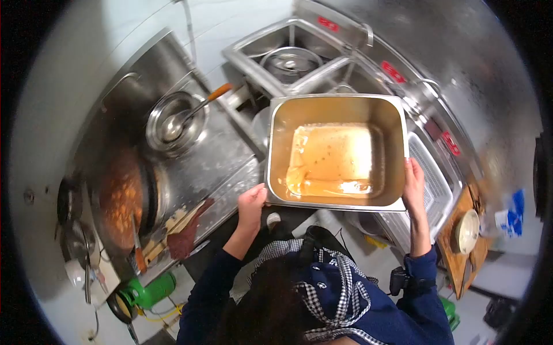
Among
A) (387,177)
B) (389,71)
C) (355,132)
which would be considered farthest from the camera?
(389,71)

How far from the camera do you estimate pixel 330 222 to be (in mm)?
1314

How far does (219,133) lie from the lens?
0.73 metres

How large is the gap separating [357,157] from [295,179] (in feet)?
0.63

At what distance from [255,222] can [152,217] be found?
65.8cm

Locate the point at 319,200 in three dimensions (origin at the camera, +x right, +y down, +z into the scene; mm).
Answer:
(114, 60, 477)

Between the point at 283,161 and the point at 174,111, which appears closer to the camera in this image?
the point at 283,161

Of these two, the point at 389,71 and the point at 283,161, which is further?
the point at 389,71

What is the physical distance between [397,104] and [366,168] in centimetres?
20.7

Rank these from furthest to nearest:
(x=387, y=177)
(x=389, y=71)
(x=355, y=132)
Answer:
(x=389, y=71) → (x=355, y=132) → (x=387, y=177)

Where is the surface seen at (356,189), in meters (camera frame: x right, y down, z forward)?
(0.219, 0.031, 0.461)

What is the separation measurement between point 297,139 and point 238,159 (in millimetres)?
278

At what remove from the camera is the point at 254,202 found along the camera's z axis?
36.9 centimetres

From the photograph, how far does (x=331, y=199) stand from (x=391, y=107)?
0.29 metres

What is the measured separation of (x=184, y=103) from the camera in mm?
693

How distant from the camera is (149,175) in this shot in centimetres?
67.6

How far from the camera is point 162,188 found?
2.290 ft

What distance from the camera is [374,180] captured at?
0.45 m

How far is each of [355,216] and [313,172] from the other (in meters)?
0.72

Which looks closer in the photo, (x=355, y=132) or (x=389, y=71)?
(x=355, y=132)

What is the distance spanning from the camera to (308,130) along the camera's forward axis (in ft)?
1.70

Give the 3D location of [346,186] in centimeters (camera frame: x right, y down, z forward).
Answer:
(19.2, 2.4, 47.1)

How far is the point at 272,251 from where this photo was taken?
0.47 meters
